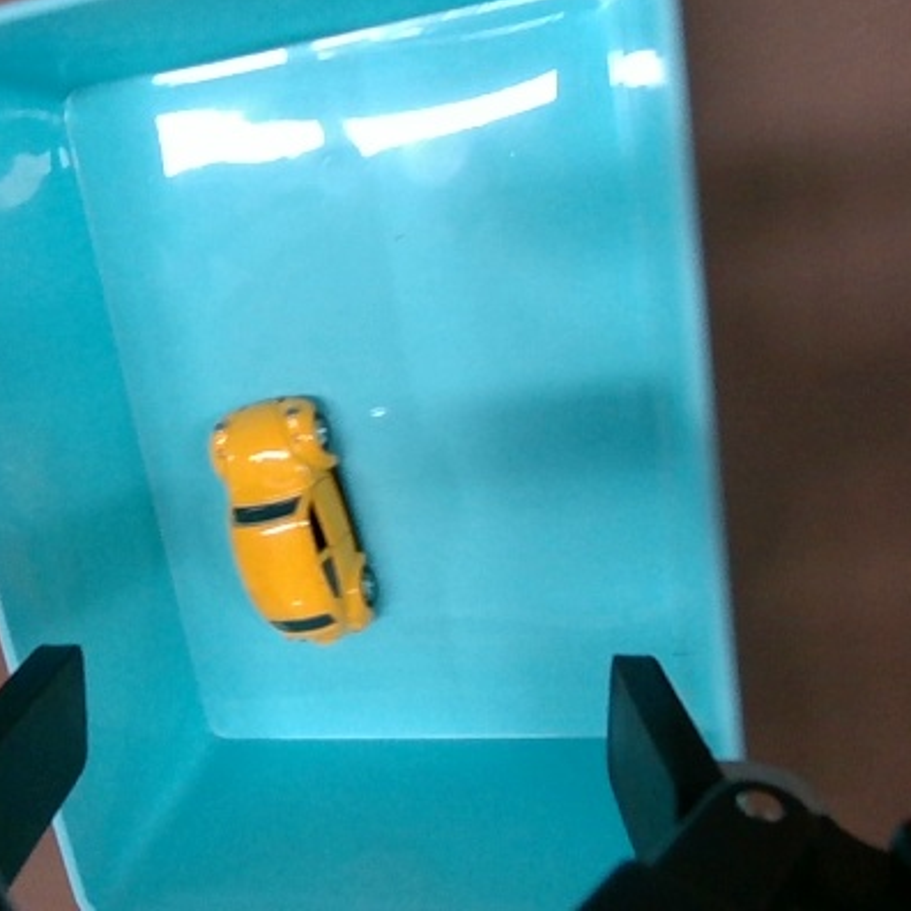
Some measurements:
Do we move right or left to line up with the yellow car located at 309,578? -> Left.
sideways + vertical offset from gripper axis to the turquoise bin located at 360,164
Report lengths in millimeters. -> Left by 7 millimeters; up by 124 millimeters.
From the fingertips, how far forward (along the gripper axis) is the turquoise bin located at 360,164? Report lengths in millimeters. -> Approx. 188 millimeters.
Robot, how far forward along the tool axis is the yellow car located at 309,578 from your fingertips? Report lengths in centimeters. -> Approx. 18.5 centimeters.
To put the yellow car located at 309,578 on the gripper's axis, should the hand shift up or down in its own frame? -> Down.
